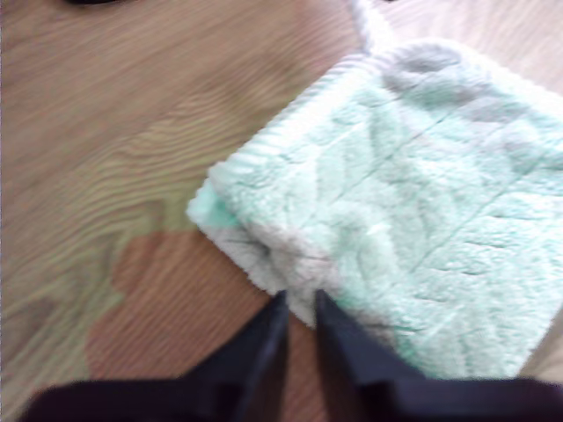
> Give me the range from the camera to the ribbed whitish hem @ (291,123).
about 16.8 centimeters
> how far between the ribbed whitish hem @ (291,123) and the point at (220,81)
about 7.8 centimeters
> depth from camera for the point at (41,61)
about 23.0 centimeters
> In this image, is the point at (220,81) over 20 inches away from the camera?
no
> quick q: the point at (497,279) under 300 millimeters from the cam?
yes
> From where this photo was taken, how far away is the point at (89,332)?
about 16.8 centimeters
